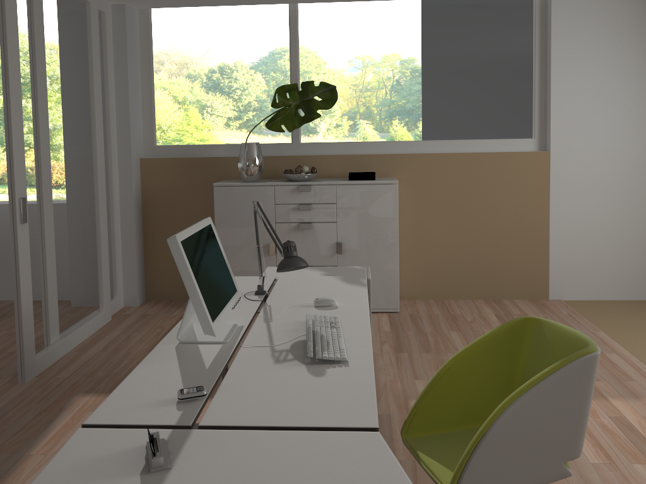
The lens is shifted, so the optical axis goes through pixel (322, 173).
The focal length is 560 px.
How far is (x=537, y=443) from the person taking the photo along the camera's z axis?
161 cm

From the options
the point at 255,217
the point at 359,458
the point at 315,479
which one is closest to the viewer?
the point at 315,479

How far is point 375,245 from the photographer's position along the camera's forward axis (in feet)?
14.9

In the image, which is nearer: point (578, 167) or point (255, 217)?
point (255, 217)

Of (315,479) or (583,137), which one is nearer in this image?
(315,479)

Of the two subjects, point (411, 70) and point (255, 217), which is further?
point (411, 70)

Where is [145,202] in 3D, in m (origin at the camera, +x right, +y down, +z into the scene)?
(-1.61, 0.26, 5.02)

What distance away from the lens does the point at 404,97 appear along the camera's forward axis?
4938 mm

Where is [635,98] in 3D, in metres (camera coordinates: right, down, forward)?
(2.65, -0.64, 4.72)

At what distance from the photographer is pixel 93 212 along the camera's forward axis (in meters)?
4.29

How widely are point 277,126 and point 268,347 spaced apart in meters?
2.87

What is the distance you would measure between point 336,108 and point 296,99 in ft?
1.46

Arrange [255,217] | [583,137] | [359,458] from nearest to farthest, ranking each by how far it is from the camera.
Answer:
1. [359,458]
2. [255,217]
3. [583,137]

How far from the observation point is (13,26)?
3.29 meters

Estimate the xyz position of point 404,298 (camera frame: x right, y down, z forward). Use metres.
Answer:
(0.72, 1.11, 4.95)

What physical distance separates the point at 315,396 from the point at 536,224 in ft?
12.2

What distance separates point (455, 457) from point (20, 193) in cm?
285

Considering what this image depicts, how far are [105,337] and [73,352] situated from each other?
31cm

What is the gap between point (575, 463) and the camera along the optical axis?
2447 millimetres

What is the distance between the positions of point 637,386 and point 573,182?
2.01m

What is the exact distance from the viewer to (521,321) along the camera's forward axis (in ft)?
6.45

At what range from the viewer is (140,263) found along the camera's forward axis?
196 inches

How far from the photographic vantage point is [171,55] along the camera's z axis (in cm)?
504
